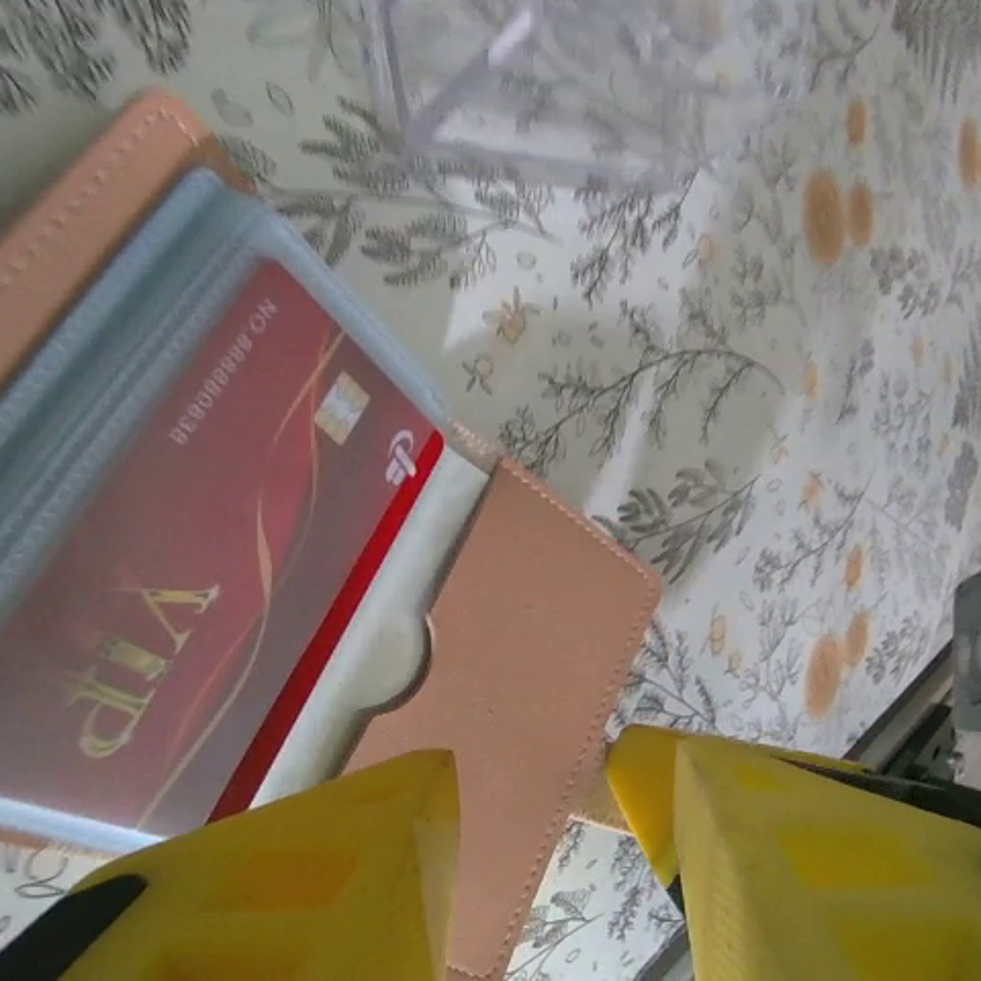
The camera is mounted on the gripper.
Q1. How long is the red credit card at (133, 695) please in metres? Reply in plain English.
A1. The longest measurement of the red credit card at (133, 695) is around 0.083 m.

